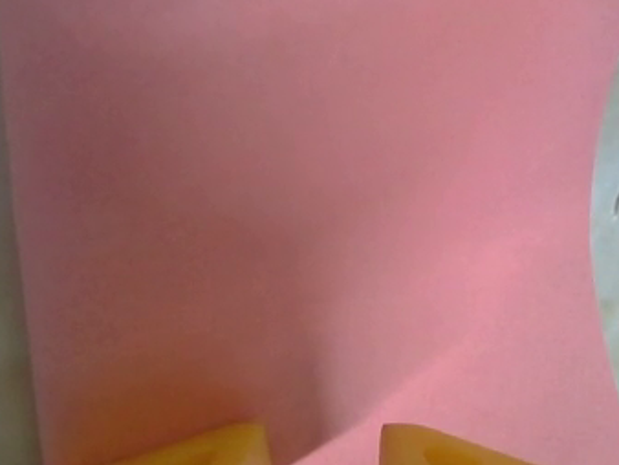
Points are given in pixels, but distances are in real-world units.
The straight-line distance between the spot at pixel (90,339) and the spot at pixel (218,407) is 2.0 centimetres.
The spot at pixel (90,339) is at a depth of 7.6 centimetres.
The distance from the camera to the spot at pixel (218,407) is 8.8 centimetres.
The spot at pixel (358,15) lies at roughly 8.4 centimetres from the camera.
The spot at pixel (310,0) has a depth from the camera of 7.9 centimetres.
The spot at pixel (178,207) is at a depth of 7.8 centimetres.
